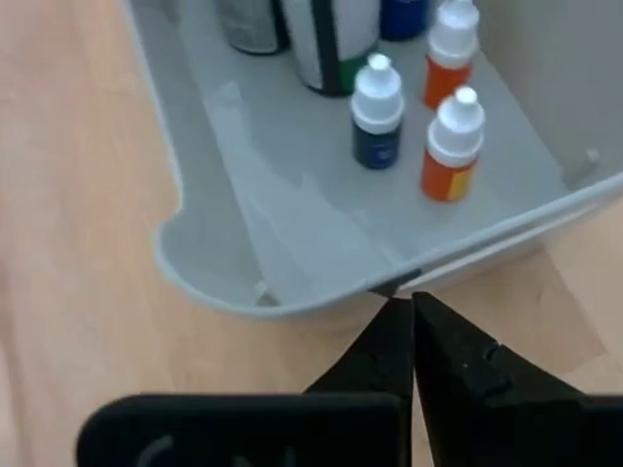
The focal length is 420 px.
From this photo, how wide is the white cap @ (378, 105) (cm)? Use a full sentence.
The real width of the white cap @ (378, 105) is roughly 1.7cm.
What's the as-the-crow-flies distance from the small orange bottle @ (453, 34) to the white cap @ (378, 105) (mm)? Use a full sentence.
In the real scene, the small orange bottle @ (453, 34) and the white cap @ (378, 105) are separated by 38mm, point to point.
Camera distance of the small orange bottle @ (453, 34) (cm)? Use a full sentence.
The z-distance from the camera to the small orange bottle @ (453, 34) is 14.5cm.
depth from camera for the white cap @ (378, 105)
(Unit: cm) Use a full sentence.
The white cap @ (378, 105) appears at a camera distance of 13.8cm.
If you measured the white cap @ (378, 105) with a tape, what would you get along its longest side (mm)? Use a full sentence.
The estimated length of the white cap @ (378, 105) is 24mm.
